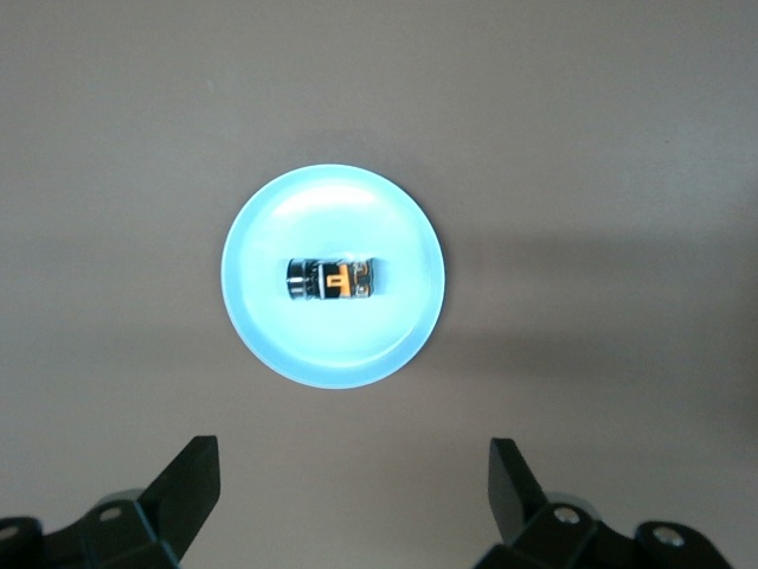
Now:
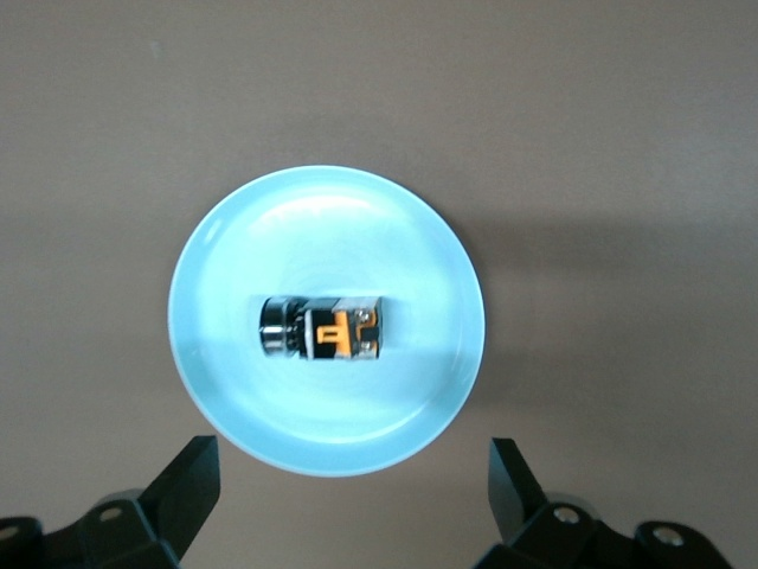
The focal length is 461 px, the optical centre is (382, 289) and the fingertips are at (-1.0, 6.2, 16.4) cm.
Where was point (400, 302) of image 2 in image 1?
[386, 262]
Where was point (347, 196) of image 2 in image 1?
[347, 185]
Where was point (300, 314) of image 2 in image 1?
[314, 267]
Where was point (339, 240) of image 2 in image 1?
[342, 218]
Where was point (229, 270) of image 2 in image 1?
[264, 240]
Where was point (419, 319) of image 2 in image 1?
[399, 274]
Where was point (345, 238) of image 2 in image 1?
[346, 217]
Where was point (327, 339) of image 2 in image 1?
[333, 284]
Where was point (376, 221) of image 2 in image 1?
[368, 203]
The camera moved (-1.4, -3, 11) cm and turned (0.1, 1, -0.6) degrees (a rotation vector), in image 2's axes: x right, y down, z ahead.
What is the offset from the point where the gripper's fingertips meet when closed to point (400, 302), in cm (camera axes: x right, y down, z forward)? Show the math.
Same point in image 1: (386, 262)
Lens distortion: small
With the camera's turn undone = (386, 262) rotated by (-0.1, -1, 0.6) degrees = (378, 263)
Shift in y = 263 - 302 = -39 px
Pixels from centre = 263 - 289 = -26 px
Depth = (focal length × move down - pixels from centre × move ahead) / shift = (461 × (-3) - (-26) × 11) / (-39) = (-1383 - (-286)) / (-39) = -1097 / (-39) = 28.1 cm
Right of the camera = (x - centre x) × depth / focal length = (400 - 382) × 28.1 / 461 = 1.1 cm
Down from the camera = (y - centre y) × depth / focal length = (302 - 289) × 28.1 / 461 = 0.8 cm
Offset = (right, down, depth) - fingertips = (1.1, 0.8, 28.1) - (-1.0, 6.2, 16.4) = (2.1, -5.4, 11.7) cm
Between the fingers? no
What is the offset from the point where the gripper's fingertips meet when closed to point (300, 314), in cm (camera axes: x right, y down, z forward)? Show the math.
Same point in image 1: (314, 267)
Lens distortion: small
With the camera's turn undone = (314, 267) rotated by (-0.1, -1, 0.6) degrees = (306, 267)
Shift in y = 267 - 314 = -47 px
Pixels from centre = 267 - 289 = -22 px
Depth = (focal length × move down - pixels from centre × move ahead) / shift = (461 × (-3) - (-22) × 11) / (-47) = (-1383 - (-242)) / (-47) = -1141 / (-47) = 24.3 cm
Right of the camera = (x - centre x) × depth / focal length = (300 - 382) × 24.3 / 461 = -4.3 cm
Down from the camera = (y - centre y) × depth / focal length = (314 - 289) × 24.3 / 461 = 1.3 cm
Offset = (right, down, depth) - fingertips = (-4.3, 1.3, 24.3) - (-1.0, 6.2, 16.4) = (-3.3, -4.9, 7.9) cm
Between the fingers? no
